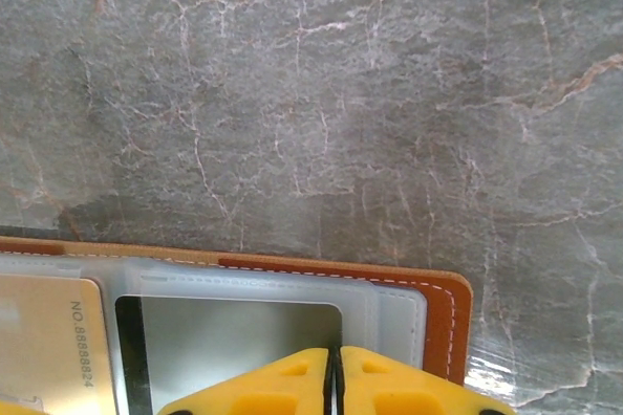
jaw tip to the gold credit card distance	0.076 m
